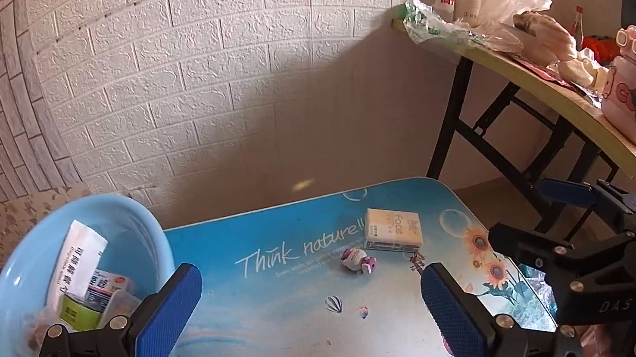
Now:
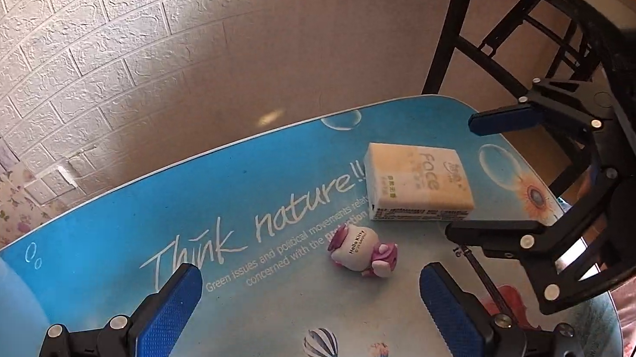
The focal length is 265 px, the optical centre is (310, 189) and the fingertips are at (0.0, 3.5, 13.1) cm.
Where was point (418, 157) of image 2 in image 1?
[393, 217]
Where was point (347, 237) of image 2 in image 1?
[350, 253]
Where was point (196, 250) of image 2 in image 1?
[270, 257]
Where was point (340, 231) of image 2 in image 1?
[347, 250]
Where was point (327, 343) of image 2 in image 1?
[336, 303]
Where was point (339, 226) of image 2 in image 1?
[348, 250]
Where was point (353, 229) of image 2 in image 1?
[354, 250]
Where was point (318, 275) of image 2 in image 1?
[336, 271]
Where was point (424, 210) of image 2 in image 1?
[392, 243]
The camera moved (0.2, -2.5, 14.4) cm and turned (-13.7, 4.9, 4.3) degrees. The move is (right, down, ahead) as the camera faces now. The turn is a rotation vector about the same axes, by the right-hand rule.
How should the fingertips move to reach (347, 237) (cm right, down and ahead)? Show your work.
In image 1: (350, 253)
Lens distortion: small
Corrected for the turn = (350, 253) rotated by (13.7, -4.9, -4.3) degrees = (328, 186)
Shift in y = 186 - 237 = -51 px
Pixels from centre = 186 - 189 = -3 px
Depth = (focal length * move down - pixels from centre * move ahead) / shift = (265 * (-2.5) - (-3) * 14.4) / (-51) = (-662.5 - (-43.2)) / (-51) = -619.3 / (-51) = 12.1 cm
Right of the camera = (x - centre x) * depth / focal length = (347 - 310) * 12.1 / 265 = 1.7 cm
Down from the camera = (y - centre y) * depth / focal length = (237 - 189) * 12.1 / 265 = 2.2 cm
From the fingertips = (right, down, depth) - fingertips = (1.7, 2.2, 12.1) - (0.0, 3.5, 13.1) = (1.7, -1.3, -1.0) cm
Between the fingers? maybe
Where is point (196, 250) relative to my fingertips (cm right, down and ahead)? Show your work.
In image 1: (270, 257)
Lens distortion: too large to triangulate
Estimated depth: about 14.1 cm
Right of the camera: about -6.6 cm
Down from the camera: about 3.5 cm
From the fingertips = (right, down, depth) - fingertips = (-6.6, 3.5, 14.1) - (0.0, 3.5, 13.1) = (-6.6, 0.0, 1.0) cm
Between the fingers? no
